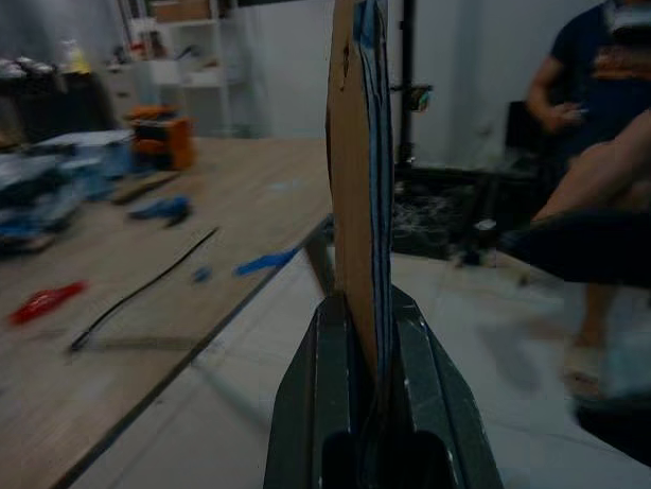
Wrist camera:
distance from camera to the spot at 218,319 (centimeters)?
Approx. 37.4 cm.

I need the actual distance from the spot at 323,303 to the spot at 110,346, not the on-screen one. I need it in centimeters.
Approx. 32.5 cm.

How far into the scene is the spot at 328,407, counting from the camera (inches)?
Approx. 2.5 in.

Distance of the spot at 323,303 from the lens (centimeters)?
Approx. 8.8 cm.

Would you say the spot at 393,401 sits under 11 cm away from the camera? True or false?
True.

